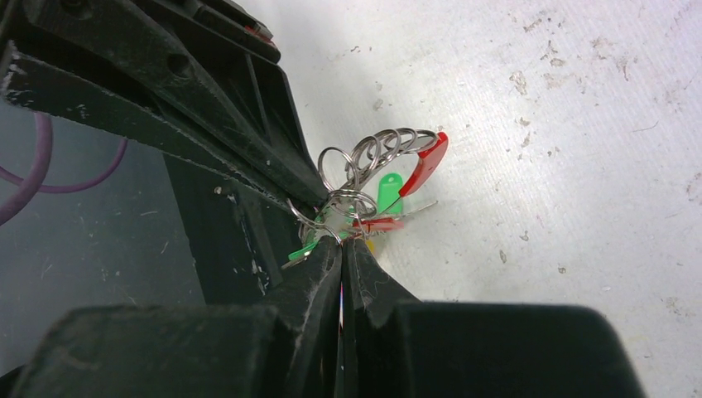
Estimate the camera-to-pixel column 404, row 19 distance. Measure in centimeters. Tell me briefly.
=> From the viewpoint of this photo, pixel column 404, row 19 is 33.7 centimeters away.
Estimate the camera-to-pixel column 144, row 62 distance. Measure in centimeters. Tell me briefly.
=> From the viewpoint of this photo, pixel column 144, row 62 is 12.6 centimeters away.
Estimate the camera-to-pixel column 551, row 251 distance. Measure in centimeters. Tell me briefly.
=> From the viewpoint of this photo, pixel column 551, row 251 is 28.8 centimeters away.
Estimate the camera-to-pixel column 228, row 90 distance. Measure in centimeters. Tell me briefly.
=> From the viewpoint of this photo, pixel column 228, row 90 is 16.3 centimeters away.
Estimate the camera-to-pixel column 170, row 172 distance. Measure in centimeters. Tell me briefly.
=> From the viewpoint of this photo, pixel column 170, row 172 is 40.6 centimeters away.
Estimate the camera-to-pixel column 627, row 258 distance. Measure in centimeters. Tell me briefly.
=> From the viewpoint of this photo, pixel column 627, row 258 is 27.2 centimeters away.
